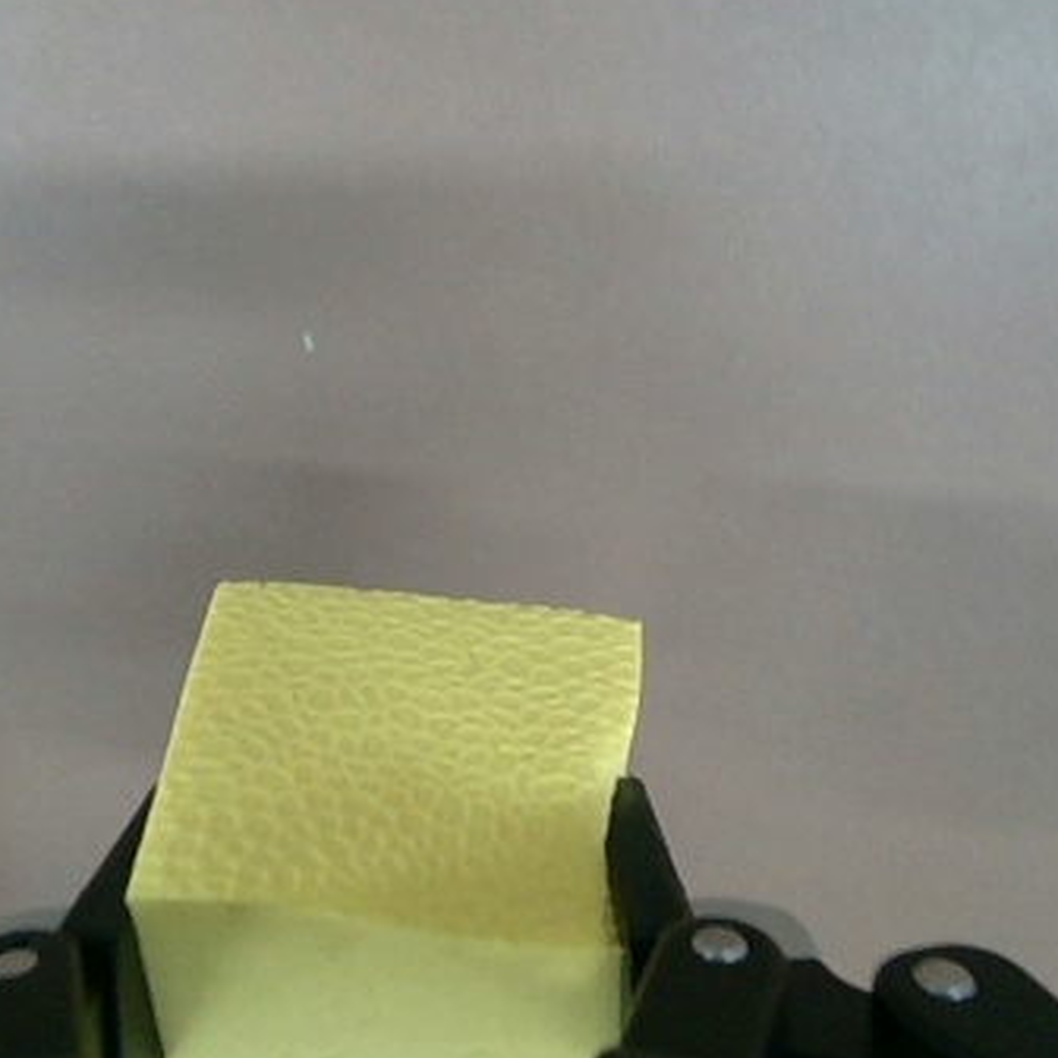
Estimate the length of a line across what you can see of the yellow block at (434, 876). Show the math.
Actual size ≈ 5.0 cm
Edges: (138, 859), (607, 887)
Size in the image = √((607 − 138)² + (887 − 859)²) = 470 px
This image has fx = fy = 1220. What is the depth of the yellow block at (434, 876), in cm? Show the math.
Distance = focal length × actual size / size in the image = 1220 × 5.0 / 470 = 13.0 cm
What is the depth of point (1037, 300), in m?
0.27
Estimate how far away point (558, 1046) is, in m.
0.12
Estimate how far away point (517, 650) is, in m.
0.16
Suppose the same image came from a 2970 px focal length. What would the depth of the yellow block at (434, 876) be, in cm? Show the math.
Distance = focal length × actual size / size in the image = 2970 × 5.0 / 470 = 31.6 cm
